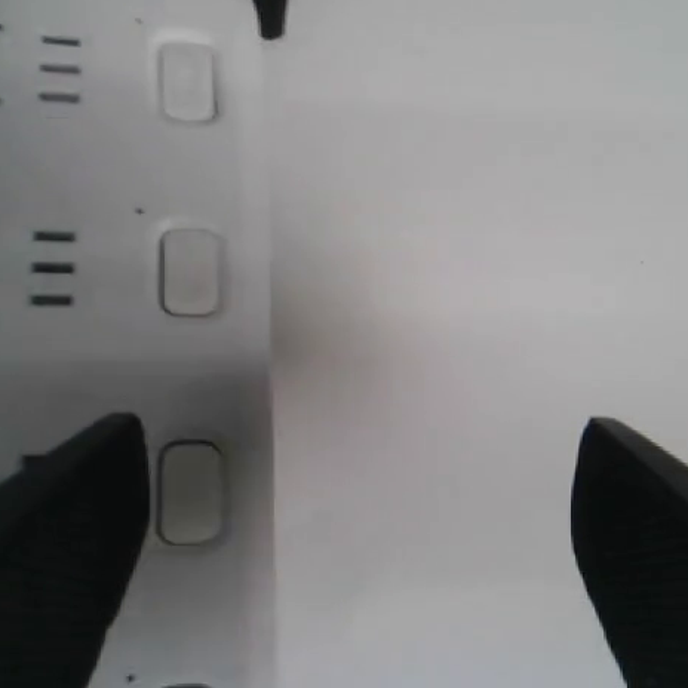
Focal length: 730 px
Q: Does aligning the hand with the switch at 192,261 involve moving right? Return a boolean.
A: false
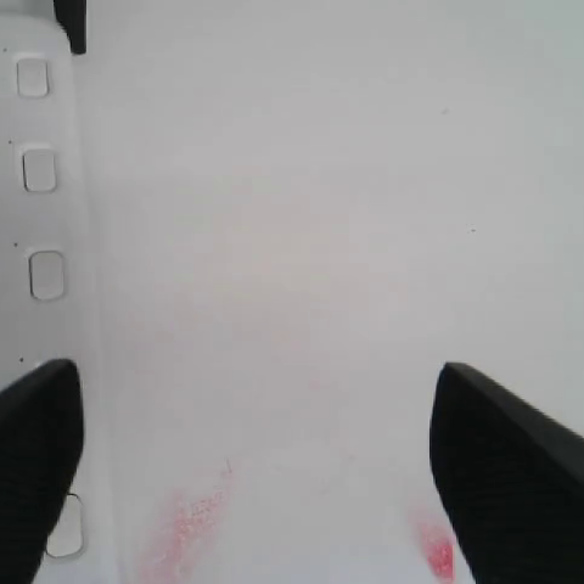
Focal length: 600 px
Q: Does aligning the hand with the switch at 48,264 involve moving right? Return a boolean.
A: false
